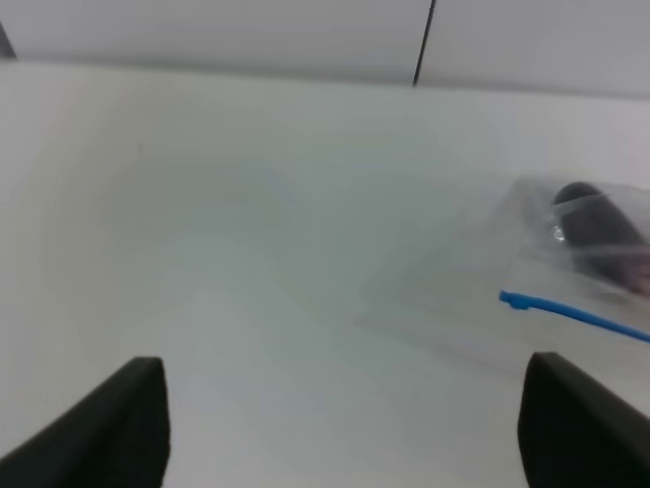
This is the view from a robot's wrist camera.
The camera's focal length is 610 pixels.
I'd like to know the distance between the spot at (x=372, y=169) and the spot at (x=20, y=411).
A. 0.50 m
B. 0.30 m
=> B. 0.30 m
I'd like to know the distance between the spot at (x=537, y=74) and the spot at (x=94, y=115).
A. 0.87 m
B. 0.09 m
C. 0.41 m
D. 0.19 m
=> C. 0.41 m
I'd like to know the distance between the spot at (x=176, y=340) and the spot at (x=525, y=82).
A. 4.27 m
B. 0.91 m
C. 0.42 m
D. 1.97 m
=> C. 0.42 m
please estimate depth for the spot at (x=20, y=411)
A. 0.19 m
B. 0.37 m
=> B. 0.37 m
